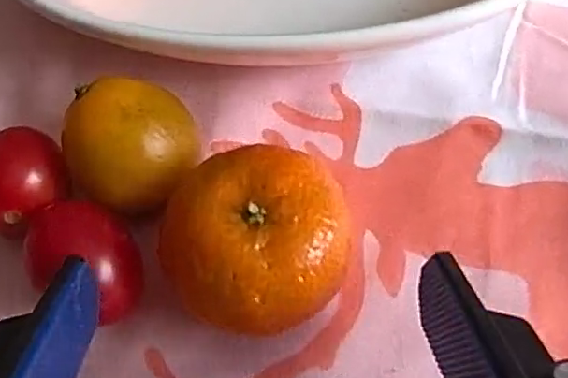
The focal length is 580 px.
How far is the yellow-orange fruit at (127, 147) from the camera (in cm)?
14.8
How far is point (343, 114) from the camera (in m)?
0.171
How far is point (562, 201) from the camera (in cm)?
14.5
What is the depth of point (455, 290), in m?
0.099
